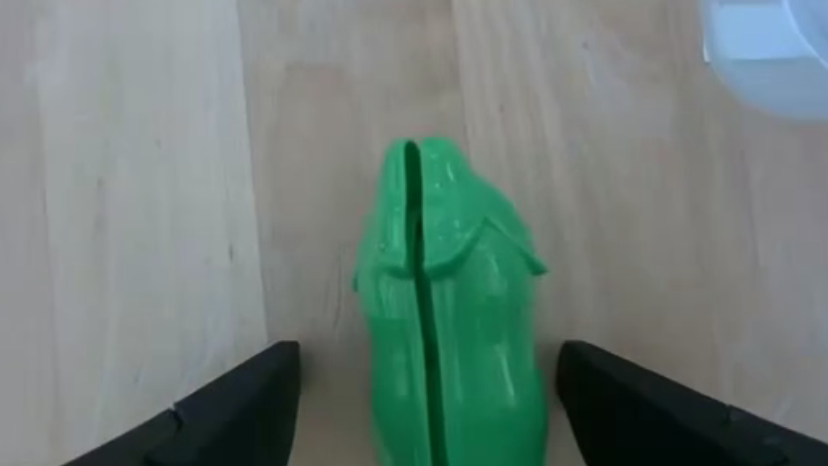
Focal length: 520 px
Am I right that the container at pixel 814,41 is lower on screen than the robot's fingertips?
no
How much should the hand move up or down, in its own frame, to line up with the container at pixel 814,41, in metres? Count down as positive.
-0.064
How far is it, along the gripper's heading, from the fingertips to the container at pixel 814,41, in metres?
0.017
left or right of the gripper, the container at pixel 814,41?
right
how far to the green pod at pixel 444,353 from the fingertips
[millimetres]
29
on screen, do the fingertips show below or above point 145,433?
above
